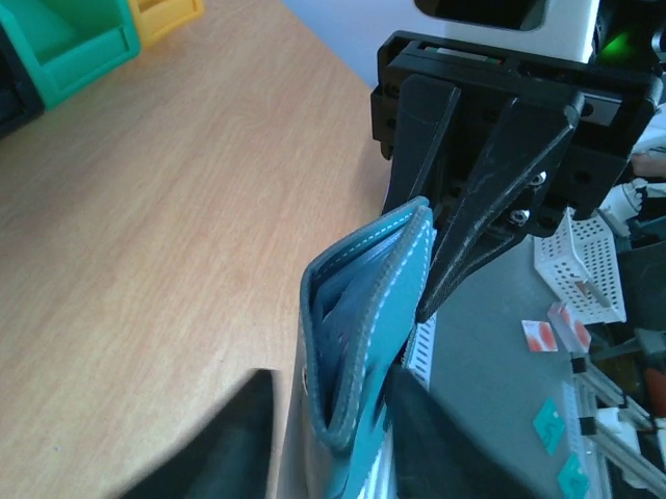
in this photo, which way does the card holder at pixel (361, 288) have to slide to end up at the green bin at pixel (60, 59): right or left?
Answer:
left
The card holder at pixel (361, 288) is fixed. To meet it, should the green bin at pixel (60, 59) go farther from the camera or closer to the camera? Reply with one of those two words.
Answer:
closer
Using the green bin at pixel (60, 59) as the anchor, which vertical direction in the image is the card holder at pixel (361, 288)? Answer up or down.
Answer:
down
